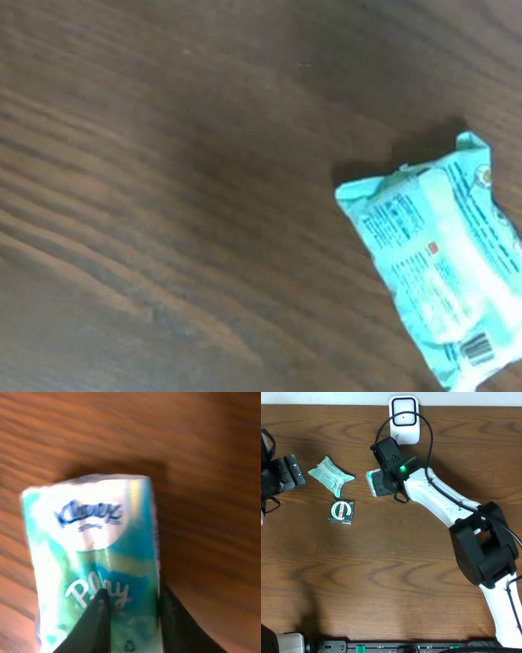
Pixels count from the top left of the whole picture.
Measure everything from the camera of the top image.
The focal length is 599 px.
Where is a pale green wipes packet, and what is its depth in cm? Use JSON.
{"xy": [450, 271], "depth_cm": 27.8}
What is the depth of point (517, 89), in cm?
32.9
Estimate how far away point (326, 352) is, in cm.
29.8
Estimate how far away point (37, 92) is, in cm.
30.2
